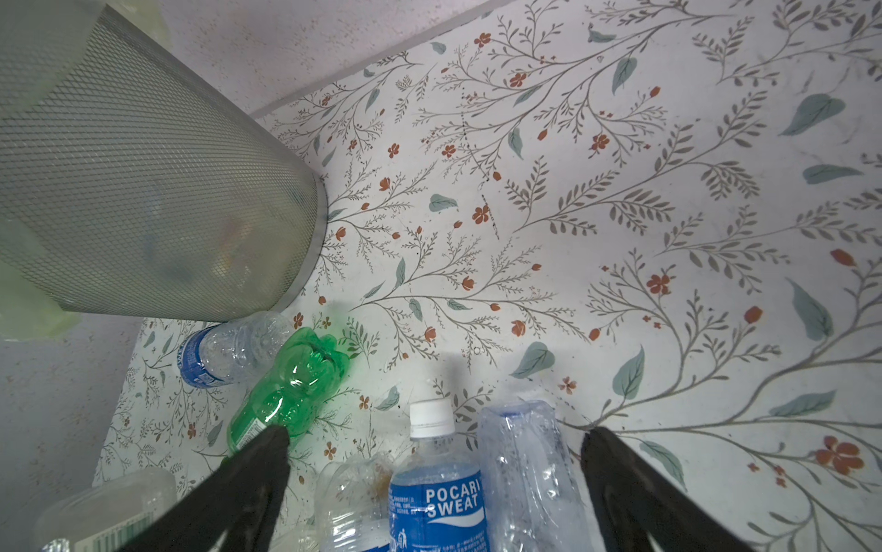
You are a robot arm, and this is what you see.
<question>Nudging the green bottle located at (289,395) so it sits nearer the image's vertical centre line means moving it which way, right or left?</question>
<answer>right</answer>
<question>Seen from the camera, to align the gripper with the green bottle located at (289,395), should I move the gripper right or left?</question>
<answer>left</answer>
